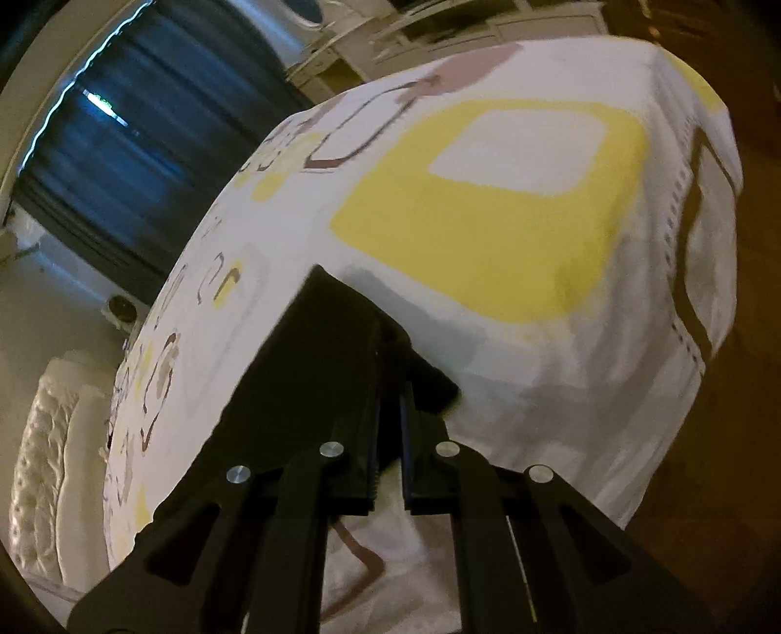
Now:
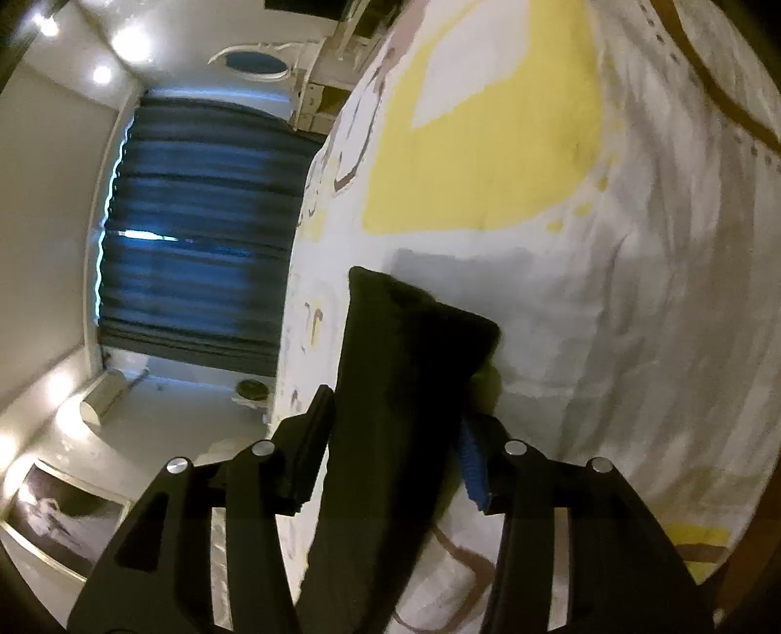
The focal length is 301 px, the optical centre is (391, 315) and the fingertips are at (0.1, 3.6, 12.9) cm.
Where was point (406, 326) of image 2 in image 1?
[380, 355]
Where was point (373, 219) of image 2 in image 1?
[345, 225]
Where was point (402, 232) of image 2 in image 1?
[376, 258]
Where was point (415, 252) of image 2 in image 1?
[386, 285]
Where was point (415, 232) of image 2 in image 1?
[391, 267]
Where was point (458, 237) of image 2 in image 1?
[438, 299]
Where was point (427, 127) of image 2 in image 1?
[445, 181]
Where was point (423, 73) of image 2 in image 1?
[463, 127]
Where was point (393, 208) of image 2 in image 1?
[372, 229]
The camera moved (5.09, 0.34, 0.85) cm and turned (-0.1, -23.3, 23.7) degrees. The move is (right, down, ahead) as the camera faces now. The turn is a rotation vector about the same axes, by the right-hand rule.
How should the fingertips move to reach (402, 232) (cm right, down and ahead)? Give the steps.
Same point in image 1: (376, 258)
Lens distortion: small
Corrected for the turn = (376, 258) rotated by (0.1, 23.3, -23.7) degrees = (476, 240)
Shift in x = 476 - 402 = 74 px
Pixels from centre = 476 - 391 = 85 px
Depth = (focal length × move right - pixels from centre × move ahead) / shift = (301 × 5.09 - 85 × 0.85) / 74 = (1532.09 - 72.25) / 74 = 1459.84 / 74 = 19.7 cm
Right of the camera ≈ 0.8 cm
Down from the camera ≈ -5.6 cm
From the fingertips = (right, down, depth) - fingertips = (0.8, -5.6, 19.7) - (0.1, 3.6, 12.9) = (0.7, -9.2, 6.8) cm
If I closed now, would that point be between the fingertips? no
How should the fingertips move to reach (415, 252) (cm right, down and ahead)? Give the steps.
Same point in image 1: (386, 285)
Lens distortion: small
Corrected for the turn = (386, 285) rotated by (0.1, 23.3, -23.7) degrees = (498, 261)
Shift in x = 498 - 415 = 83 px
Pixels from centre = 498 - 391 = 107 px
Depth = (focal length × move right - pixels from centre × move ahead) / shift = (301 × 5.09 - 107 × 0.85) / 83 = (1532.09 - 90.95) / 83 = 1441.14 / 83 = 17.4 cm
Right of the camera = (x - centre x) × depth / focal length = (415 - 391) × 17.4 / 301 = 1.4 cm
Down from the camera = (y - centre y) × depth / focal length = (252 - 315) × 17.4 / 301 = -3.6 cm
From the fingertips = (right, down, depth) - fingertips = (1.4, -3.6, 17.4) - (0.1, 3.6, 12.9) = (1.3, -7.2, 4.5) cm
If I closed now, would that point be between the fingertips? no
